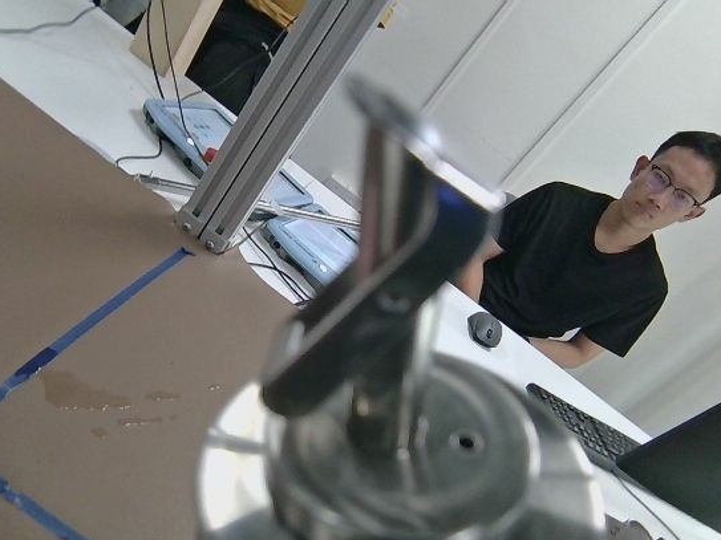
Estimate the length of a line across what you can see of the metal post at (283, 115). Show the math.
Actual size ≈ 6.1 cm
Endpoints: (251, 95), (304, 128)
Size in pixels = sqrt((304 - 251)^2 + (128 - 95)^2) = 62 px
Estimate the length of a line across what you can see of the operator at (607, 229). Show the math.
Actual size ≈ 38.3 cm
Endpoints: (540, 185), (663, 266)
Size in pixels = sqrt((663 - 540)^2 + (266 - 185)^2) = 147 px
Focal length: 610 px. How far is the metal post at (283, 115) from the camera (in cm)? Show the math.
Depth = focal length * actual size / size in pixels = 610 * 6.1 / 62 = 60.0 cm
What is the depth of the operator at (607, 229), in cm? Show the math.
Depth = focal length * actual size / size in pixels = 610 * 38.3 / 147 = 158.9 cm
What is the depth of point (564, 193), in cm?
167.1
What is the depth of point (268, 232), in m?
1.010
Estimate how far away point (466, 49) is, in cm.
227.7
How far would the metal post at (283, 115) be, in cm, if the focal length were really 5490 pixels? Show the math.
Depth = focal length * actual size / size in pixels = 5490 * 6.1 / 62 = 540.1 cm
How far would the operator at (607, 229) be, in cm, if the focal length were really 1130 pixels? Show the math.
Depth = focal length * actual size / size in pixels = 1130 * 38.3 / 147 = 294.4 cm
